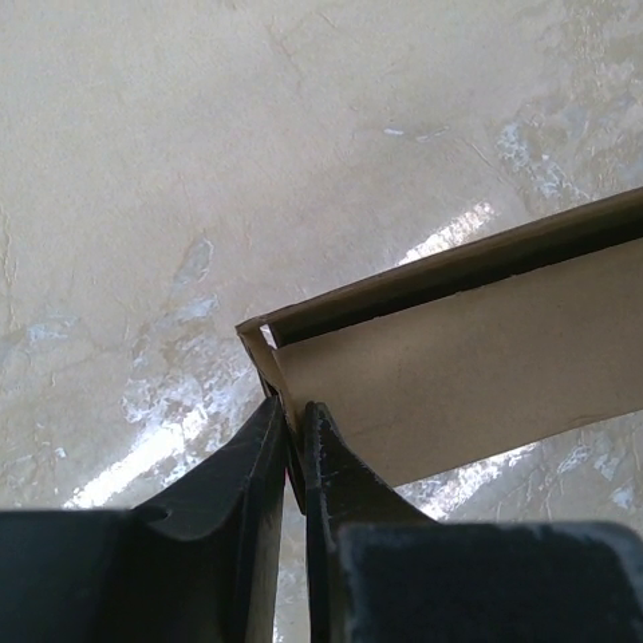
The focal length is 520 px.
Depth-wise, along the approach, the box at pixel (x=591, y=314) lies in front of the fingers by 2.1 cm.
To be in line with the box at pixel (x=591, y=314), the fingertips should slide 8.5 cm to the right.
